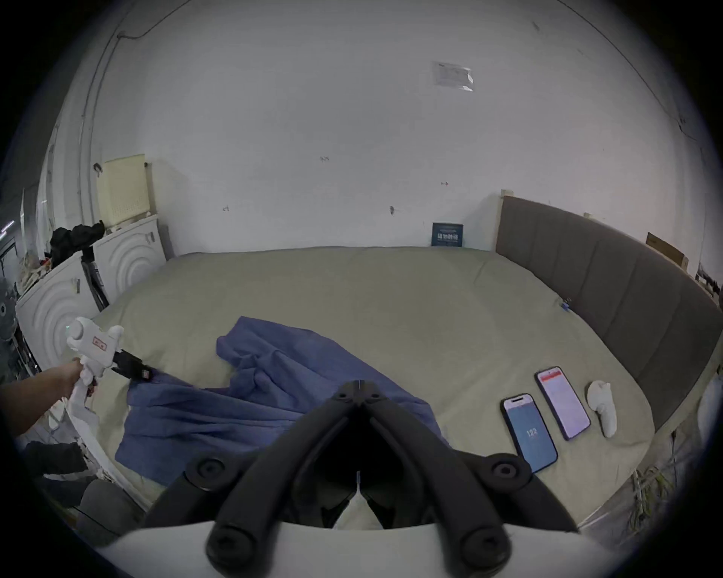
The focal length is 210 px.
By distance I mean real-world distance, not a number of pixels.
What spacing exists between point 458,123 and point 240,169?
1189 millimetres

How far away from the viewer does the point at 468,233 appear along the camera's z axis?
1066 mm

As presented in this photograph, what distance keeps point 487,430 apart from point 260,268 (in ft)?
3.073

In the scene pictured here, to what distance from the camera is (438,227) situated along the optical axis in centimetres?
106.8

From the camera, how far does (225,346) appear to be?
402mm

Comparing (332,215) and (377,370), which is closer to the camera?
(377,370)

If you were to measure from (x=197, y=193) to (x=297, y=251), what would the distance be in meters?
0.830

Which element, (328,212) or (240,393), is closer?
(240,393)

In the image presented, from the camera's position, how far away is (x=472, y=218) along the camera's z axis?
1.027 meters

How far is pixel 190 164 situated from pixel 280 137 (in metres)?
0.662

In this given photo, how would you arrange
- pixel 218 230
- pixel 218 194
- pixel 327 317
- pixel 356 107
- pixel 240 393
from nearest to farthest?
pixel 240 393, pixel 327 317, pixel 356 107, pixel 218 194, pixel 218 230

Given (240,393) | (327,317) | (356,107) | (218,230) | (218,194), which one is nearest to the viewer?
(240,393)

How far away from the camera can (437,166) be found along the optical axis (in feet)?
3.022

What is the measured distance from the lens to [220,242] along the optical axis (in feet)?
3.803

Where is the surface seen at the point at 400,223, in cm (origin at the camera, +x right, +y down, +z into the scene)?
(20.5, -34.4, 107.3)

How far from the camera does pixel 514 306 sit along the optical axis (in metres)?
0.516

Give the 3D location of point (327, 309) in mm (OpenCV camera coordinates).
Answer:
(-93, 54, 568)

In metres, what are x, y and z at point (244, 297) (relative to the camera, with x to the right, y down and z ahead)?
(-0.382, 0.026, 0.630)

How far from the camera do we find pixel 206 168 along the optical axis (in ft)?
3.060

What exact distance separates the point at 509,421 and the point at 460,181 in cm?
107.2

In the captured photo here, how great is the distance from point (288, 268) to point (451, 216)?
33.71 inches

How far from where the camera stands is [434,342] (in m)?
0.441

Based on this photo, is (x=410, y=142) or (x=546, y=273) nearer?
(x=546, y=273)
